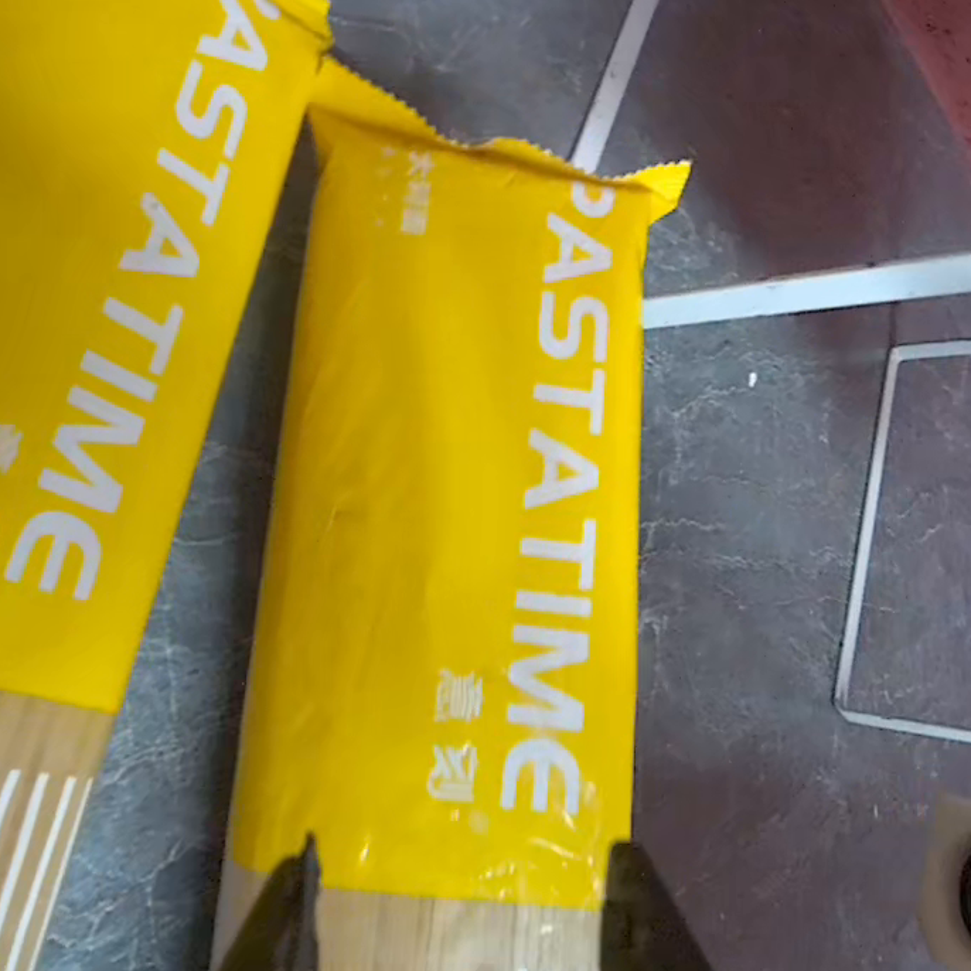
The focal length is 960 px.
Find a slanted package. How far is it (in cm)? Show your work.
Position in the image: (438, 695)
Opposite edges: (256, 629), (633, 672)
Size in the image = √((633 − 256)² + (672 − 629)²) = 379 px
Actual size ≈ 7.9 cm
Distance from the camera = focal length × actual size / size in the image = 960 × 7.9 / 379 = 20.0 cm
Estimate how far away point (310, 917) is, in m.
0.09
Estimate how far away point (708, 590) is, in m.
0.38
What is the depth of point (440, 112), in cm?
27.9
